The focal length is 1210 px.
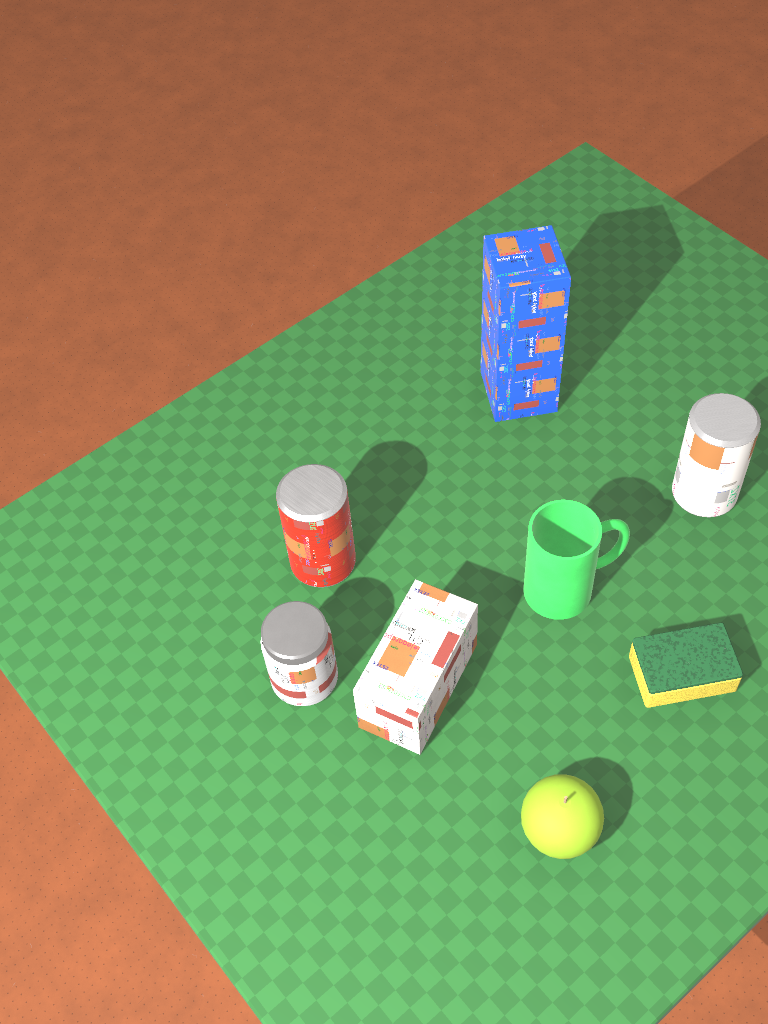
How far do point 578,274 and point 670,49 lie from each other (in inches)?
82.33

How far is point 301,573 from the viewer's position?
1181mm

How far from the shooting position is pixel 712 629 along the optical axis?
1109 mm

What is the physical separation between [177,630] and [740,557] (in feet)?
1.83

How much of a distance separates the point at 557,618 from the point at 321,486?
26.1 cm

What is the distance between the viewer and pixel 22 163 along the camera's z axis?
10.095 ft

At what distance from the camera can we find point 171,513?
1257mm

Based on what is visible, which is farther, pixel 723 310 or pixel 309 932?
pixel 723 310

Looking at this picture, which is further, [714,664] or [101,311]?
[101,311]

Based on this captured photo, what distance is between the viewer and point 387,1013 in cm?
96.4

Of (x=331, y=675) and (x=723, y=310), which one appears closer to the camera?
(x=331, y=675)

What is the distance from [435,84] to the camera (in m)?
3.18

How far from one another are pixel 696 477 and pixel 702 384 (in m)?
0.19

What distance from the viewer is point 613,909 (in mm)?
1002

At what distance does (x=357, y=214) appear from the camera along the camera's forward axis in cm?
290.3

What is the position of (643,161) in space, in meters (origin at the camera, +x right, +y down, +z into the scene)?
(0.635, -0.858, 2.961)

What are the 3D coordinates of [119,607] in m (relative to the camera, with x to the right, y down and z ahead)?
(-0.261, 0.094, 1.195)
